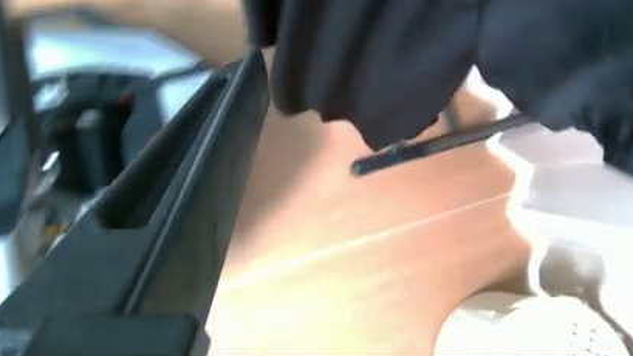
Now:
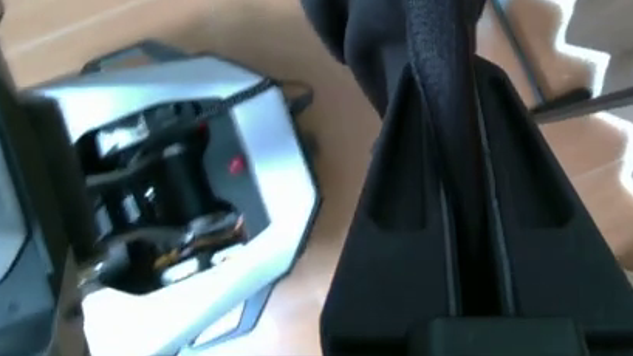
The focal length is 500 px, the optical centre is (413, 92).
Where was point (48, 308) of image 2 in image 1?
[15, 198]
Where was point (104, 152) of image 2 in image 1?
hidden
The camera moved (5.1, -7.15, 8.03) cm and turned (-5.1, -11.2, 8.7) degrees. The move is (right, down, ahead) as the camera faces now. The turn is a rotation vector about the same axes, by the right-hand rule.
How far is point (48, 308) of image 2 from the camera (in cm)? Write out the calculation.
Match in image 1: (15, 198)
Lens distortion: too large to triangulate
Estimated depth ≈ 35.4 cm
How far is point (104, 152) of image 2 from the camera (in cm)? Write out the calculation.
Match in image 1: hidden, so can't triangulate
Estimated depth ≈ 96.6 cm
